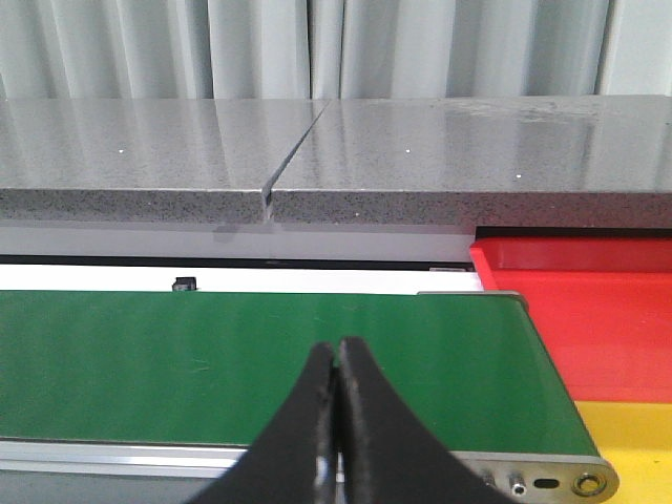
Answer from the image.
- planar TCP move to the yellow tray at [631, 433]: right by 18.4 cm, down by 15.9 cm
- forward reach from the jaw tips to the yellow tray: 16.9 cm
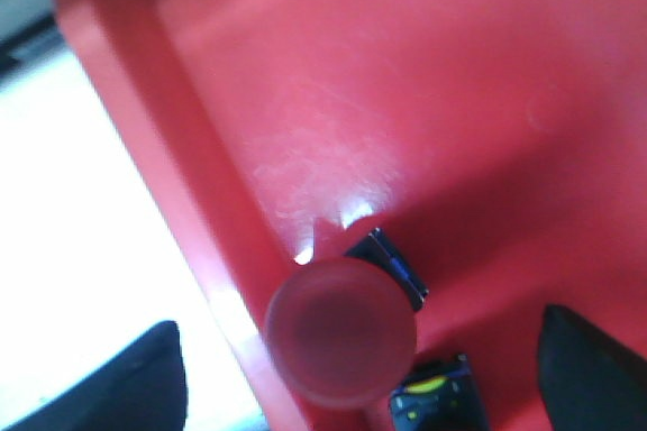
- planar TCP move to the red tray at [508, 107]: right by 5.1 cm, up by 3.4 cm
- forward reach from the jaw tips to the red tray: 10.2 cm
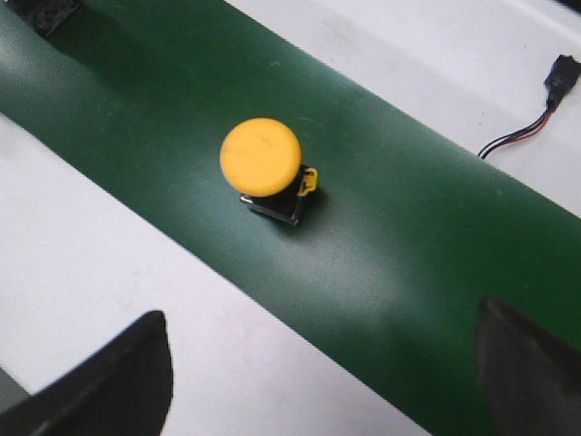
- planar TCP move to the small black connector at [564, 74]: right by 17.5 cm, up by 3.5 cm
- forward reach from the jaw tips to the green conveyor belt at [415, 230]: 16.7 cm
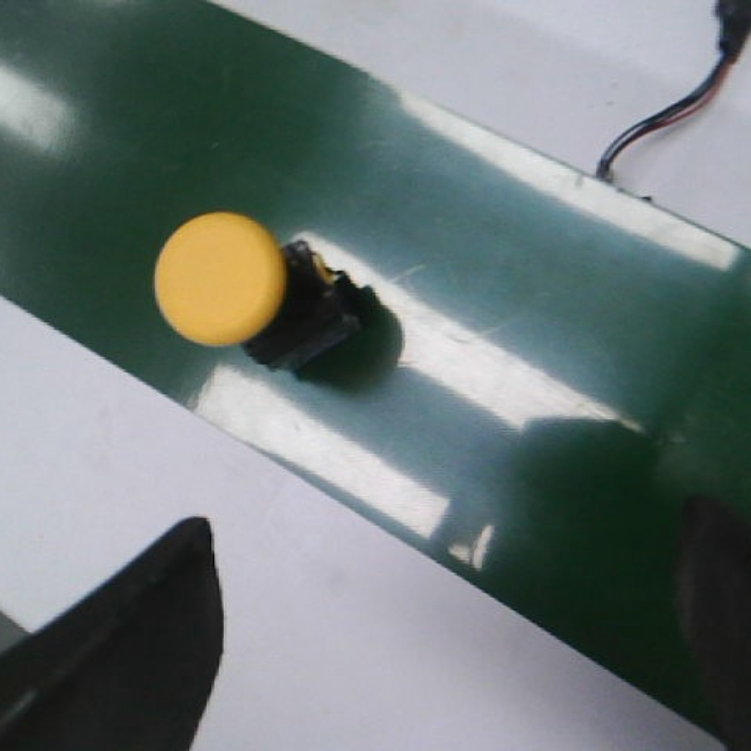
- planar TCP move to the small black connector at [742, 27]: right by 12.2 cm, up by 8.6 cm
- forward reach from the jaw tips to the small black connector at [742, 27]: 25.9 cm
